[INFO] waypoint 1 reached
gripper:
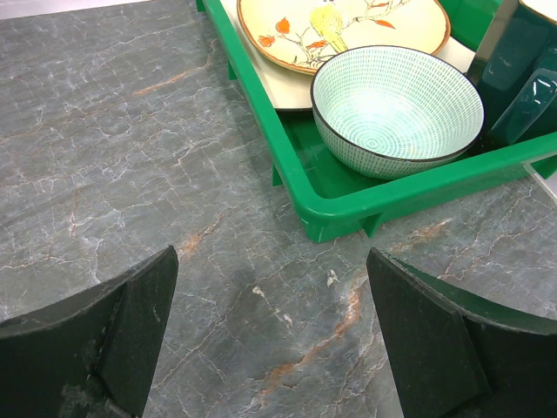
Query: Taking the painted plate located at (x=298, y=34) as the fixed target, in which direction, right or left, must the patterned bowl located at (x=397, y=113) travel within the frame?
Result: left
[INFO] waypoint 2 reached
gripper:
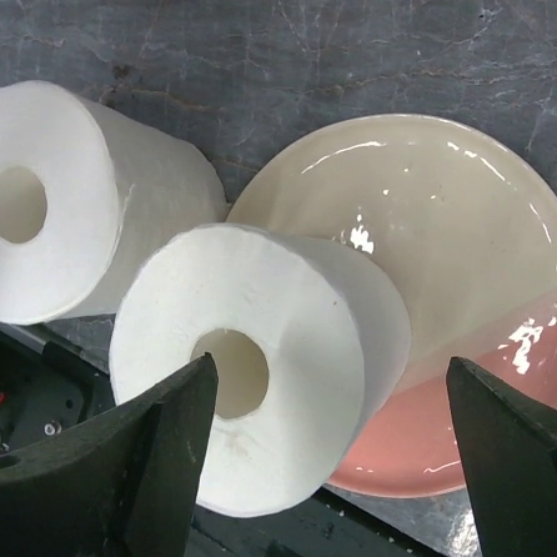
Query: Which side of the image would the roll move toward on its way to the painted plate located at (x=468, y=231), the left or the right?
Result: right
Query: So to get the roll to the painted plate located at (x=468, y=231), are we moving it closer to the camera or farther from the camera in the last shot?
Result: farther
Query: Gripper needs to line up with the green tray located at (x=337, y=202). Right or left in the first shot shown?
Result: right
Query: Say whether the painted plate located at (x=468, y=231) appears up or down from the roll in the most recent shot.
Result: up
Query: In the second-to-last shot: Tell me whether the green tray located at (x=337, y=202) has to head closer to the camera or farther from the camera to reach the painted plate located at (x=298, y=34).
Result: farther
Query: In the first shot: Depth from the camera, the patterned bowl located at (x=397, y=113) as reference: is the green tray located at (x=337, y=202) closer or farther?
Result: closer
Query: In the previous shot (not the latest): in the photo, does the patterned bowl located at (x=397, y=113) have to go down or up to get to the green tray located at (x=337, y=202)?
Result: down
